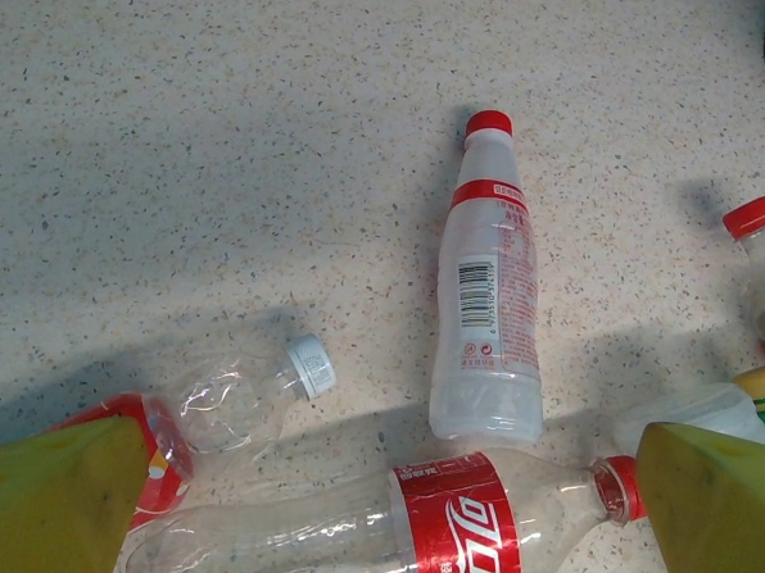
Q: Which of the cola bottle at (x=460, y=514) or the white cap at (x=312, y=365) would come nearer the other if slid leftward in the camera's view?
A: the cola bottle
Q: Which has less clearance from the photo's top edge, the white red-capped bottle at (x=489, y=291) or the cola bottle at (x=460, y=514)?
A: the white red-capped bottle
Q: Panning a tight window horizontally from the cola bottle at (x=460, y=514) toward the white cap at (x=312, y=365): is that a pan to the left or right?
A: left
